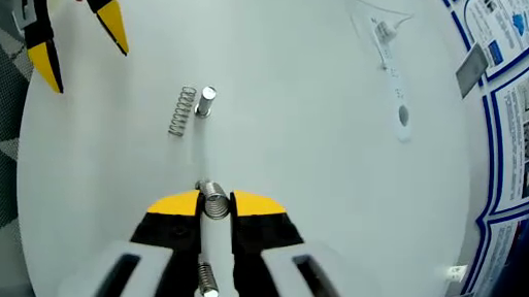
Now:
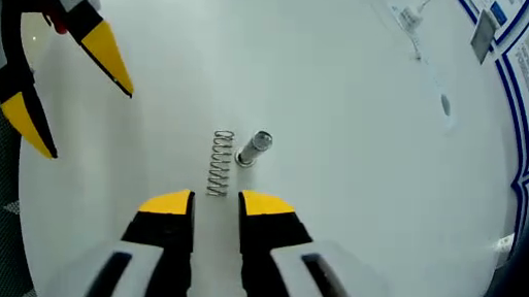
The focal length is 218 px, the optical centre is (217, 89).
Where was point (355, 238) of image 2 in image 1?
[285, 201]
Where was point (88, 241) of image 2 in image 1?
[72, 162]
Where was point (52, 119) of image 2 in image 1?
[59, 63]
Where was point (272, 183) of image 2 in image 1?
[220, 135]
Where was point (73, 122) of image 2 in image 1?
[77, 67]
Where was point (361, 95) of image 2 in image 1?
[313, 85]
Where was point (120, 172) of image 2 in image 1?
[107, 108]
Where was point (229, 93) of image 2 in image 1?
[200, 62]
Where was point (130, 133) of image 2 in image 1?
[120, 80]
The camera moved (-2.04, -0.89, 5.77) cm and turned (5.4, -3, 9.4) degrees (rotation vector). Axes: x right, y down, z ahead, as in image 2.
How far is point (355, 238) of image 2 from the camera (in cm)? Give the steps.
Same point in image 1: (285, 201)
Lens distortion: too large to triangulate
Estimated depth ≈ 13.3 cm
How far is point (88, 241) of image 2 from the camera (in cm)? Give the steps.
Same point in image 1: (72, 162)
Lens distortion: too large to triangulate
Estimated depth ≈ 12.2 cm
